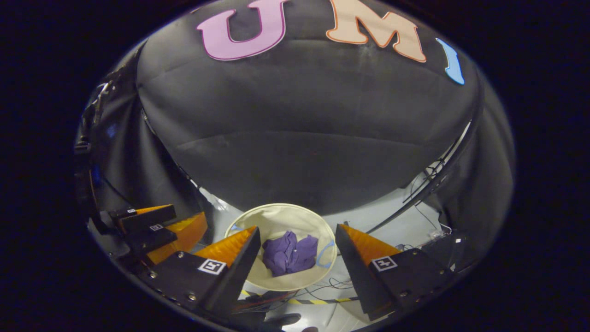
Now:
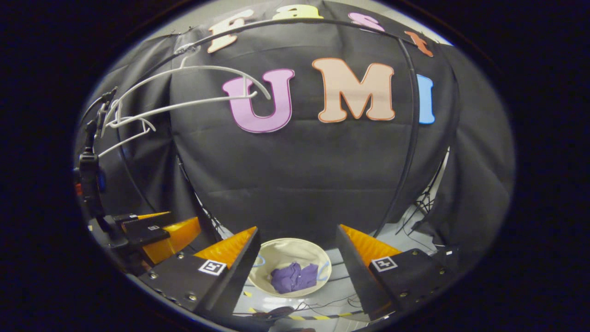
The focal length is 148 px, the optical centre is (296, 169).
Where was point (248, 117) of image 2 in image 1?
[223, 44]
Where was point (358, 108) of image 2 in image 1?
[382, 37]
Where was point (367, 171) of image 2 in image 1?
[390, 117]
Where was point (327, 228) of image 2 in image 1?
[330, 187]
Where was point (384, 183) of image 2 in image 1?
[407, 138]
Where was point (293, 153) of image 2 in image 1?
[286, 81]
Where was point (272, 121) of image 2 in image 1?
[257, 42]
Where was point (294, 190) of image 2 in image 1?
[287, 135]
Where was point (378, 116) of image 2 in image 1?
[408, 54]
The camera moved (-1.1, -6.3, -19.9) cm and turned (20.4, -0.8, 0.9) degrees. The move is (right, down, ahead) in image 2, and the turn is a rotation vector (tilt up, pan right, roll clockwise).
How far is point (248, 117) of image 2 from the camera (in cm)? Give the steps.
Match in image 1: (223, 44)
Lens distortion: too large to triangulate
Estimated depth ≈ 54.5 cm
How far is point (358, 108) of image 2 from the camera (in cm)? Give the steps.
Match in image 1: (382, 37)
Lens distortion: too large to triangulate
Estimated depth ≈ 49.0 cm
